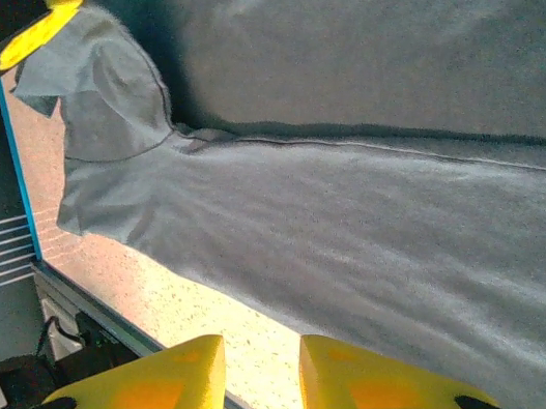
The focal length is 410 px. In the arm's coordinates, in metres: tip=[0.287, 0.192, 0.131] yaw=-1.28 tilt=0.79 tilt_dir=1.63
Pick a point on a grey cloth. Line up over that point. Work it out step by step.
Grey cloth: at (436, 260)
Where the gripper would land: (455, 222)
Offset right in the image ≈ -0.006 m
Offset up in the image ≈ -0.020 m
Image right, in the arm's axes = (cos(yaw), sin(yaw)) = (cos(-1.28), sin(-1.28)) = (0.287, -0.958)
Image up, in the arm's axes = (-sin(yaw), cos(yaw)) = (0.958, 0.287)
Move = offset right × image right + offset up × image up = -0.006 × (0.287, -0.958) + (-0.020) × (0.958, 0.287) = (-0.021, 0.000) m
New position = tip + move = (0.287, 0.192) + (-0.021, 0.000) = (0.266, 0.192) m
Distance to move = √((-0.021)² + 0.000²) = 0.021 m
Lined up already (within 0.02 m)? 0.021 ≥ 0.02, so no
